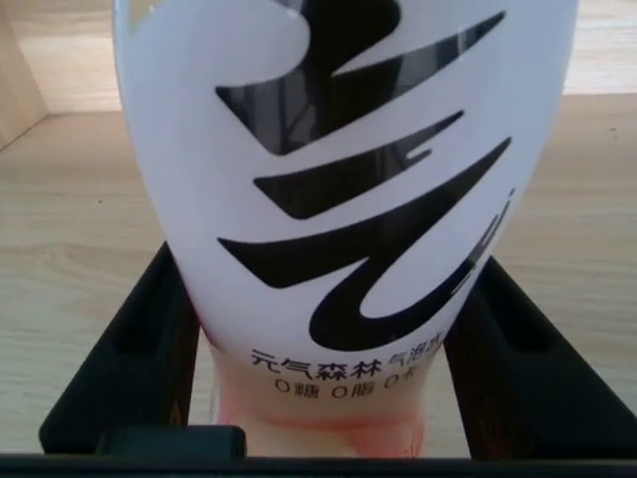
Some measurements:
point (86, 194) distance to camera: 31.7 centimeters
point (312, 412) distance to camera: 9.3 centimeters
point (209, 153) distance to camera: 6.1 centimeters
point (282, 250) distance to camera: 6.9 centimeters
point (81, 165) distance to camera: 35.2 centimeters
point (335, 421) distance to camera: 9.5 centimeters
